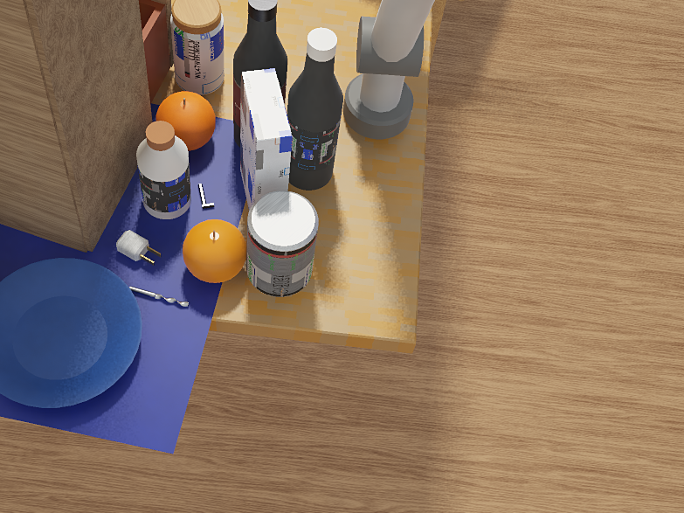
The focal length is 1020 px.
> The box at <263, 135> and pixel <127, 132>: distance?
19.0 cm.
> Need the closer of the bottle at <163, 172> and pixel <590, 51> to the camera.
The bottle at <163, 172>.
> How much distance lies between the bottle at <163, 172> and the plate at <61, 332>, point to point?
20.2 cm.
> Guess how far the box at <263, 135> is from the lens.
102.5 cm.
> Between pixel <590, 51> and pixel <435, 118>, what's the distance?
47.5 cm.
> Compute the depth of the plate at <61, 332> in camera coordinates.
108.8 cm.
> What's the depth to pixel <130, 158>?
116.9 cm.
